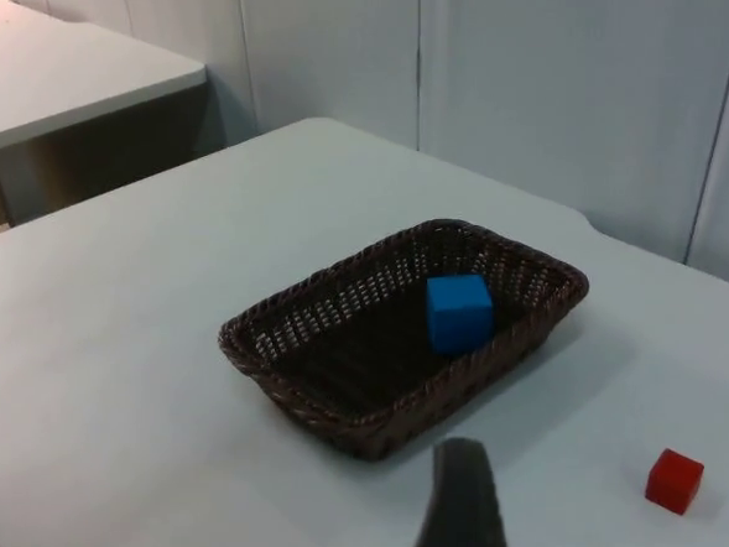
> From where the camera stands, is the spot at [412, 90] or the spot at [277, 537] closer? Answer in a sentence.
It looks like the spot at [277, 537] is nearer.
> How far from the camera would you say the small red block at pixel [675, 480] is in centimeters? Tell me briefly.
Estimated at 53.2 cm.
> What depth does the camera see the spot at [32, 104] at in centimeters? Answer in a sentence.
It's about 123.6 cm away.
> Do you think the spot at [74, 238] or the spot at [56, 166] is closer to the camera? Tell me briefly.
the spot at [74, 238]
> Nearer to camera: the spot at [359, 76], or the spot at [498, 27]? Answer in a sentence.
Pretty sure it's the spot at [498, 27].
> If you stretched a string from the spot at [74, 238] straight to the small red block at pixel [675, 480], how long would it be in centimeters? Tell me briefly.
Looks like 69.5 cm.
